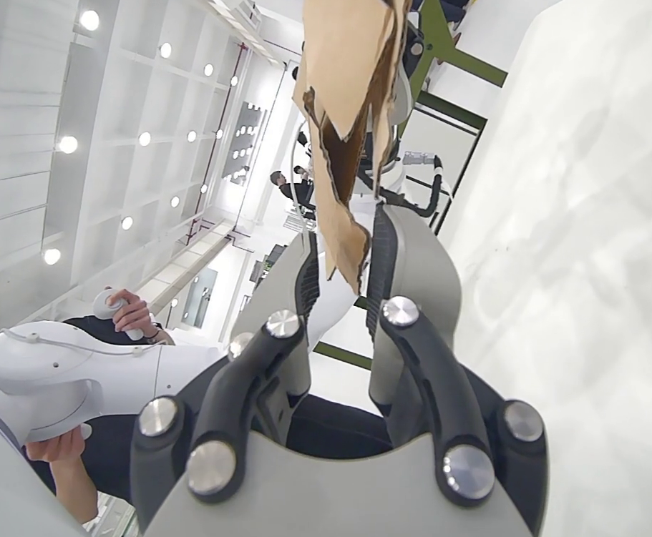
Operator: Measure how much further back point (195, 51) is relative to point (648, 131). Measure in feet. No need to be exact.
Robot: 16 ft
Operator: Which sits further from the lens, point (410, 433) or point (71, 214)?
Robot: point (71, 214)
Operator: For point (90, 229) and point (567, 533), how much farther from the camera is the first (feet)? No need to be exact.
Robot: 15 ft
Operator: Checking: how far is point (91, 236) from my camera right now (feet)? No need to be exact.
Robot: 16 ft
